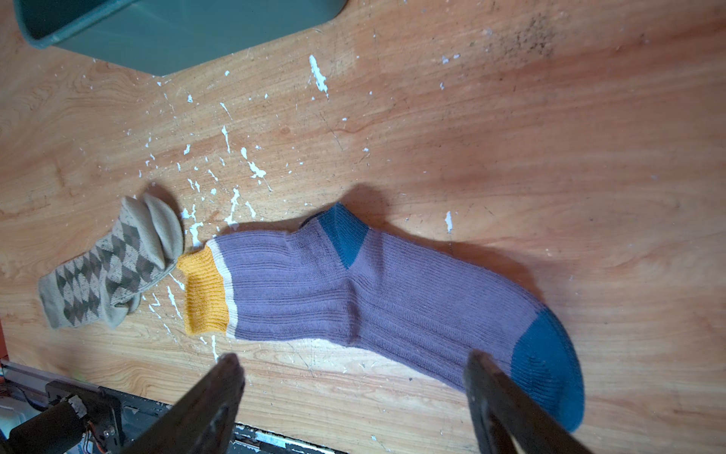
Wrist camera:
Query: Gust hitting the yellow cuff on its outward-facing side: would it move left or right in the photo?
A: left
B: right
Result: B
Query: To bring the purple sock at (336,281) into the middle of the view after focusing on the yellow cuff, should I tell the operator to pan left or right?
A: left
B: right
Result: B
